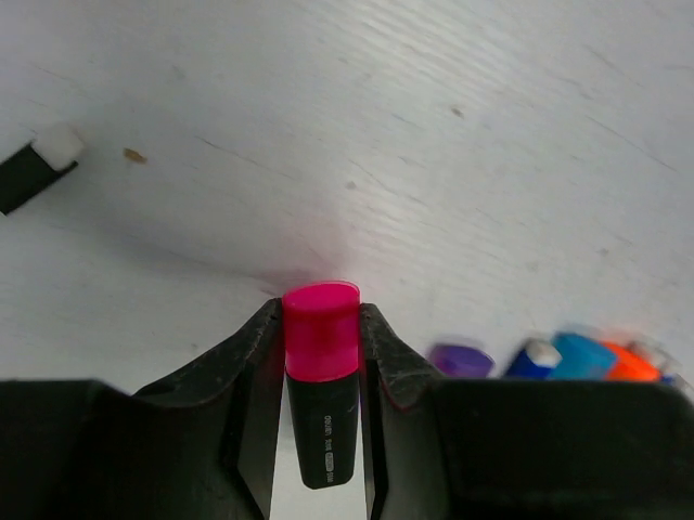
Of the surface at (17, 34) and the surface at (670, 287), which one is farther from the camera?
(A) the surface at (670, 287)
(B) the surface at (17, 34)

(A) the surface at (670, 287)

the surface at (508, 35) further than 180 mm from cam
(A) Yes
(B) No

(B) No

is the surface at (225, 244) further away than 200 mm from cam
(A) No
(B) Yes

(A) No

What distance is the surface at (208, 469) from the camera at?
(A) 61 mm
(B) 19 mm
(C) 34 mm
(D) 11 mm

(A) 61 mm

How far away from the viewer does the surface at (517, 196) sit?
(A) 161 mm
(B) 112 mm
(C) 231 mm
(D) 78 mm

(A) 161 mm

